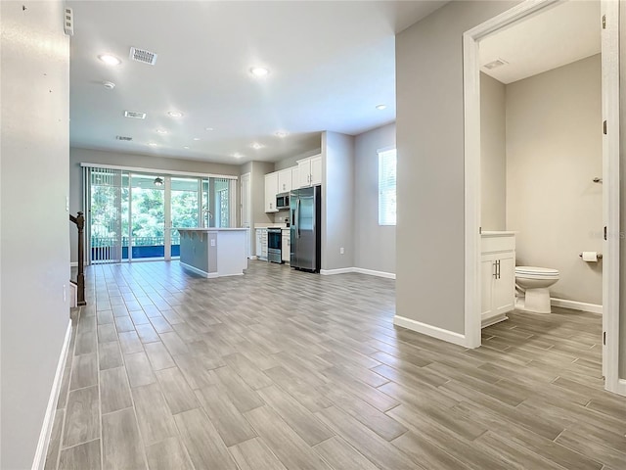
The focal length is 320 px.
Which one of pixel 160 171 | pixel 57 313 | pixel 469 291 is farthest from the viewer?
pixel 160 171

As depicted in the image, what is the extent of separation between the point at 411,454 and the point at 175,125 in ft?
20.4

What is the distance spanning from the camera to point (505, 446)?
4.48 ft

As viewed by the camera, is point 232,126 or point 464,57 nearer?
point 464,57

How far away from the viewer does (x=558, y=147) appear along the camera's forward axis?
12.3 ft

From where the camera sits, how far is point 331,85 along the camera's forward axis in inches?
165

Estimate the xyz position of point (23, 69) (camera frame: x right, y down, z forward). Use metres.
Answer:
(-1.05, -0.60, 1.14)

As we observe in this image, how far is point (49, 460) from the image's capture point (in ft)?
4.17

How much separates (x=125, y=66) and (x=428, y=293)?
4.11 metres

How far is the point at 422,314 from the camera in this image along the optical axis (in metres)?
2.82

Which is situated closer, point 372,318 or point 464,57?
point 464,57

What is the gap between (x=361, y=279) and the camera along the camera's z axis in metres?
5.65

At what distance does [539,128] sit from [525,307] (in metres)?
2.20

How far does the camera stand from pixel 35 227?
1376mm

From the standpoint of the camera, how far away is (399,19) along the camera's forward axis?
283 cm

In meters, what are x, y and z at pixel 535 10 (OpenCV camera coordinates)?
(1.50, -1.51, 2.12)

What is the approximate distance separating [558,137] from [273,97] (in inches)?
145

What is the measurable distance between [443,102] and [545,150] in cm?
215

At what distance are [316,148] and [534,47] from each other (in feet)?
15.7

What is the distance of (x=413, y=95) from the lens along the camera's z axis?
2.89 meters

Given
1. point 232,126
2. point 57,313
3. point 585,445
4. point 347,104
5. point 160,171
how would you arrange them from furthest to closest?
point 160,171 > point 232,126 > point 347,104 > point 57,313 > point 585,445

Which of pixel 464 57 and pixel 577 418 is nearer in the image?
pixel 577 418

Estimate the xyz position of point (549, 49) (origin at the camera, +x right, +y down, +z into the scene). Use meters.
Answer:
(2.51, -1.97, 3.36)
